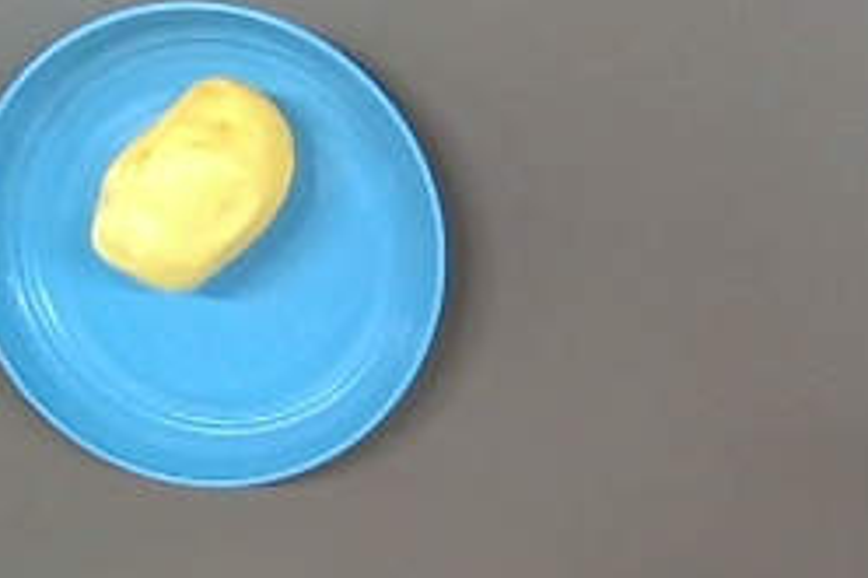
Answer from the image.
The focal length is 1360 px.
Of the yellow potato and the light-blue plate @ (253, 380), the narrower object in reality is the yellow potato.
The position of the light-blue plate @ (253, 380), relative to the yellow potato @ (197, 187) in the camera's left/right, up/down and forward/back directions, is 9 millimeters to the right, 73 millimeters down and 63 millimeters forward.
